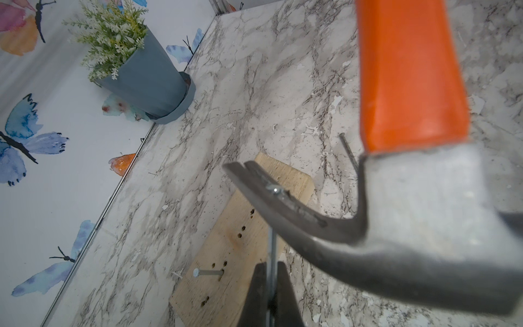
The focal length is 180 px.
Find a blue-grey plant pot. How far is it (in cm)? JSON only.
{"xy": [158, 89], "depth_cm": 35.9}
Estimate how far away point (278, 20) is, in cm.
42.8
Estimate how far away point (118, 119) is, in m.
0.411
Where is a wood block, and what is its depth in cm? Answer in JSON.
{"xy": [207, 301], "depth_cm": 20.3}
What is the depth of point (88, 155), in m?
0.377
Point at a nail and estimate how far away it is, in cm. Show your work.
Pixel: (197, 273)
Edge pixels: (193, 272), (223, 271)
Size in pixels = sqrt((223 - 193)^2 + (272 - 271)^2) = 30 px
True size: about 3.4 cm
Distance from the camera = focal length * true size / size in pixels = 180 * 3.4 / 30 = 20.4 cm
